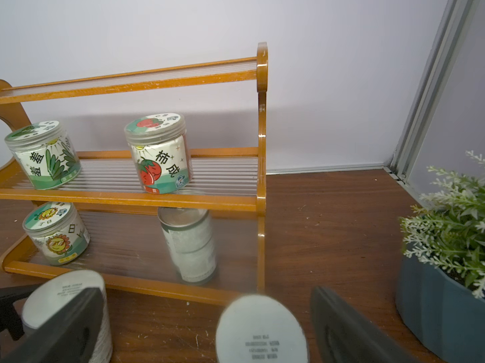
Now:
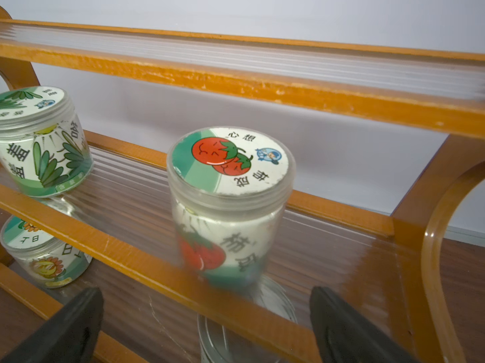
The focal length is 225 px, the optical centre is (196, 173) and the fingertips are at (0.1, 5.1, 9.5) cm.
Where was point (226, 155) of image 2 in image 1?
[152, 122]
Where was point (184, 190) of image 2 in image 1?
[133, 136]
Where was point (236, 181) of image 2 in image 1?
[155, 127]
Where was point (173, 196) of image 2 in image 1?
[130, 144]
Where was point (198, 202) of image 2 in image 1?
[139, 139]
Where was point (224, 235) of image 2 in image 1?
[156, 154]
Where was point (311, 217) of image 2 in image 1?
[218, 157]
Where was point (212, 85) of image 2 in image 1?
[134, 88]
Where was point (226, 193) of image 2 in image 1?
[150, 132]
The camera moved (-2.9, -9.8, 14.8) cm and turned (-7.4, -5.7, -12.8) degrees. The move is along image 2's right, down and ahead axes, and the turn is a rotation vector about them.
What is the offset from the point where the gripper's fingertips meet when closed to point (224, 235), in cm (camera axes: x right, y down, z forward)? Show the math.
Match in image 1: (156, 154)
Lens distortion: small
Corrected for the turn = (156, 154) rotated by (7.4, 5.7, 12.8) degrees = (186, 119)
Shift in y = 119 − 235 = -116 px
Pixels from centre = 119 − 173 = -54 px
Depth = (focal length × move down − pixels from centre × move ahead) / shift = (225 × (-9.8) − (-54) × 14.8) / (-116) = (-2205 − (-799.2)) / (-116) = -1405.8 / (-116) = 12.1 cm
Right of the camera ≈ 1.5 cm
Down from the camera ≈ 3.1 cm
Offset = (right, down, depth) − fingertips = (1.5, 3.1, 12.1) − (0.1, 5.1, 9.5) = (1.4, -2.0, 2.6) cm
Between the fingers? no
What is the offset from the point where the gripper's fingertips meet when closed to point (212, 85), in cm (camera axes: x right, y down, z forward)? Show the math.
Match in image 1: (134, 88)
Lens distortion: small, but non-square pixels can throw off triangulation
Depth ≈ 9.8 cm
Right of the camera ≈ 0.7 cm
Down from the camera ≈ -3.6 cm
Offset = (right, down, depth) − fingertips = (0.7, -3.6, 9.8) − (0.1, 5.1, 9.5) = (0.6, -8.7, 0.3) cm
Between the fingers? no
